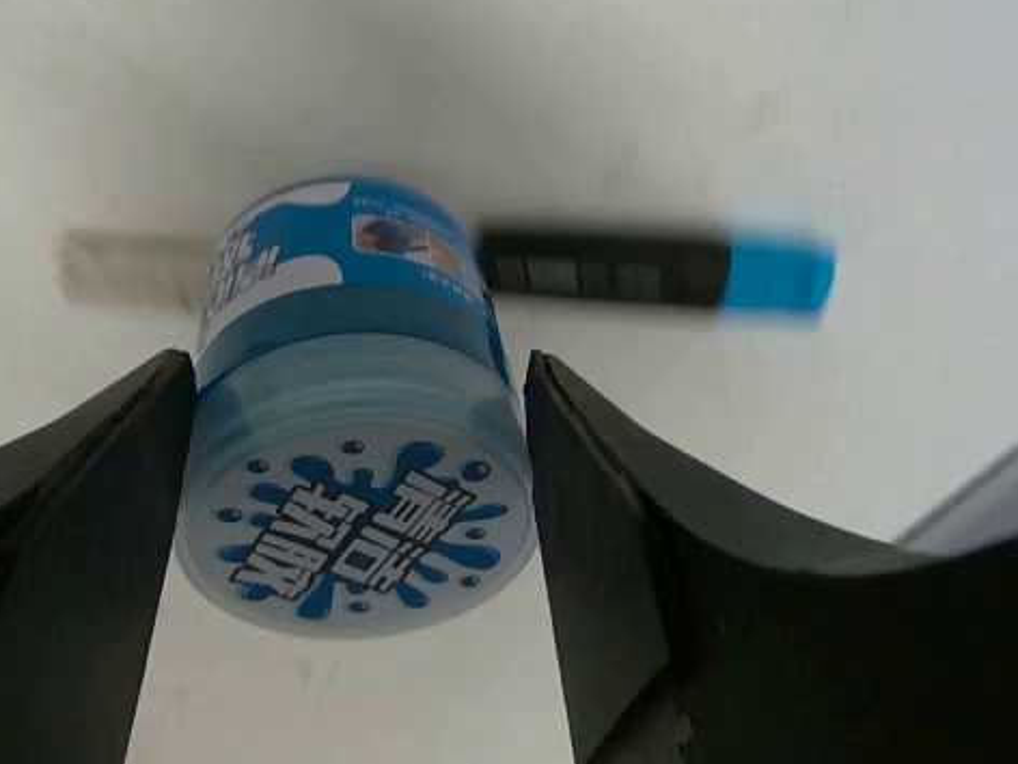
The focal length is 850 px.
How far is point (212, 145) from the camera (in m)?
0.24
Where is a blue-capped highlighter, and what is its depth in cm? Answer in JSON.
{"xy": [656, 268], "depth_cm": 24.6}
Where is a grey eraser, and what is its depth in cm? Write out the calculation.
Location: (117, 270)
Opposite edges: (129, 307), (136, 231)
Span in pixels = √((136 − 129)² + (307 − 231)²) = 76 px
True span ≈ 2.3 cm
Distance from the camera = focal length × true span / span in pixels = 850 × 2.3 / 76 = 25.7 cm
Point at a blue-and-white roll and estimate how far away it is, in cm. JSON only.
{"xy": [354, 480], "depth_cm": 13.7}
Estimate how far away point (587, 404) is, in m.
0.12
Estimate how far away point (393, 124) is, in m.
0.24
